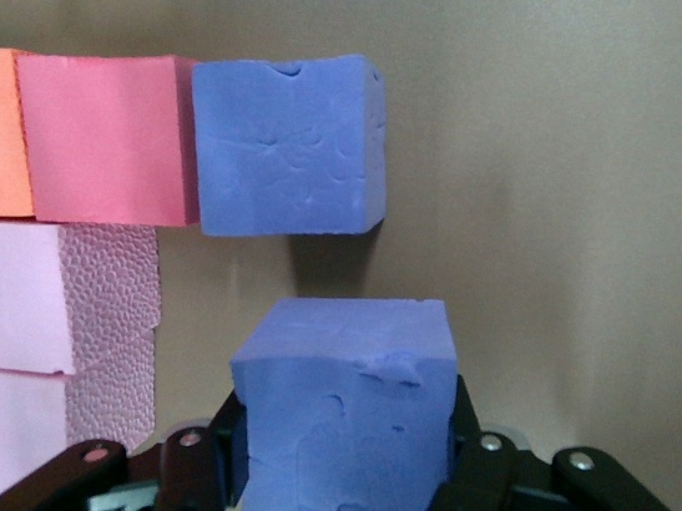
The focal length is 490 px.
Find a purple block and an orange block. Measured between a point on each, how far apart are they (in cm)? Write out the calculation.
Purple block: at (347, 425), depth: about 13.0 cm
Orange block: at (0, 131), depth: about 17.3 cm
Difference across the image: about 15.6 cm
Depth difference = 17.3 - 13.0 = 4.3 cm
Total distance = sqrt(difference across the image^2 + depth difference^2) = sqrt(15.6^2 + 4.3^2) = 16.2 cm
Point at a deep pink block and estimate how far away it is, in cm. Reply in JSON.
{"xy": [100, 137], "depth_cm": 16.9}
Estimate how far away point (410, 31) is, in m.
0.21
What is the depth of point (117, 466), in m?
0.11
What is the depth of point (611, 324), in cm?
21.5
